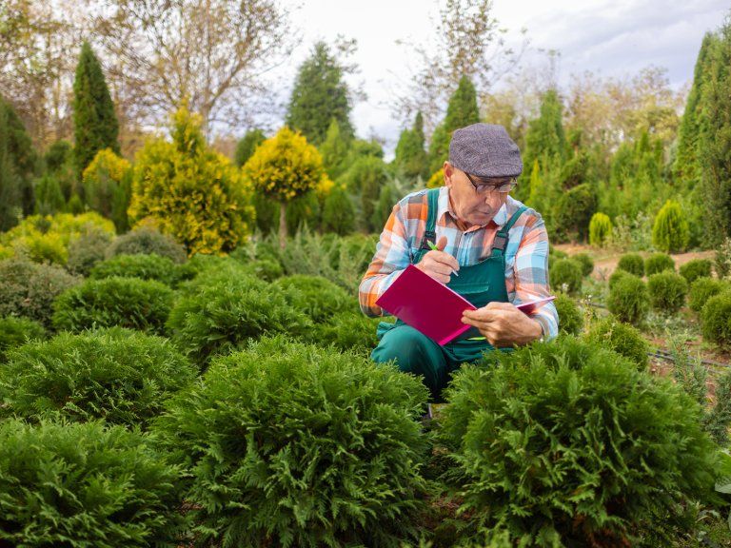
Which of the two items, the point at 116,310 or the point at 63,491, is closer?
the point at 63,491

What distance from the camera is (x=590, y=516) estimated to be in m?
1.65

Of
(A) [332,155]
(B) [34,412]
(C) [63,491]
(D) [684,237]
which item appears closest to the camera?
(C) [63,491]

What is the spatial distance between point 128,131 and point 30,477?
2281cm

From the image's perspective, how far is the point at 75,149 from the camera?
12807mm

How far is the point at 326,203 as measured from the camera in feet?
37.9

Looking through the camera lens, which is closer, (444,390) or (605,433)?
(605,433)

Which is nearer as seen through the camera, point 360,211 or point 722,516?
point 722,516

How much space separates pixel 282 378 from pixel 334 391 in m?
0.21

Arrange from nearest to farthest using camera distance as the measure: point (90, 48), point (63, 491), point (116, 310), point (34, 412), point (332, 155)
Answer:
point (63, 491) < point (34, 412) < point (116, 310) < point (90, 48) < point (332, 155)

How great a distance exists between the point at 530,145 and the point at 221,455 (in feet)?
45.8

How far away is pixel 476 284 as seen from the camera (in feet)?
8.18

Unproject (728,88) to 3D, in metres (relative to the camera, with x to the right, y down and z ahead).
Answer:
(4.31, -2.19, 6.53)

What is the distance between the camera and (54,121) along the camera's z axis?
19.6 metres

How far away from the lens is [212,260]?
6.22 m

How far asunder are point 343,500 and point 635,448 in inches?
35.5

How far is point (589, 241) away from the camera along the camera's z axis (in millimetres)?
12119

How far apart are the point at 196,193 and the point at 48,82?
464 inches

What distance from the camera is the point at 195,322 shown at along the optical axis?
348 cm

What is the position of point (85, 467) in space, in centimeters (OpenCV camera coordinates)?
(-86, 59, 174)

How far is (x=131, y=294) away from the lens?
440 centimetres

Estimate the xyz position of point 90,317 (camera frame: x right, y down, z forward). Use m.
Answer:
(-2.01, 0.32, 4.18)

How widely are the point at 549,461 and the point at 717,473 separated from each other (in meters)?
0.68
